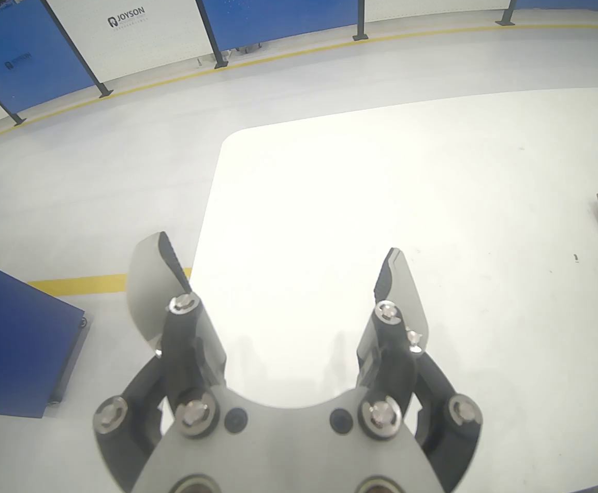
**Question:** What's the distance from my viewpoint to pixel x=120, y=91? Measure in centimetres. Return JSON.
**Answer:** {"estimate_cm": 281.9}

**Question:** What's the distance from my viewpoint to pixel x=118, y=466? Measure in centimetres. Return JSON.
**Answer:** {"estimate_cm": 5.8}

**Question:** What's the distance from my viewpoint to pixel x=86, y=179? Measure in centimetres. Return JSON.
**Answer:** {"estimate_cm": 179.4}

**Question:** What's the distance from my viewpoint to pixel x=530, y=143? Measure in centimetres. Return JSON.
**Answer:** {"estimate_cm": 39.8}

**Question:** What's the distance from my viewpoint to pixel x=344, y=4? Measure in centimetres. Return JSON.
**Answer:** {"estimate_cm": 232.6}

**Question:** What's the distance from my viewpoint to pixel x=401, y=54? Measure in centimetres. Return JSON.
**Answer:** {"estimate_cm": 216.3}

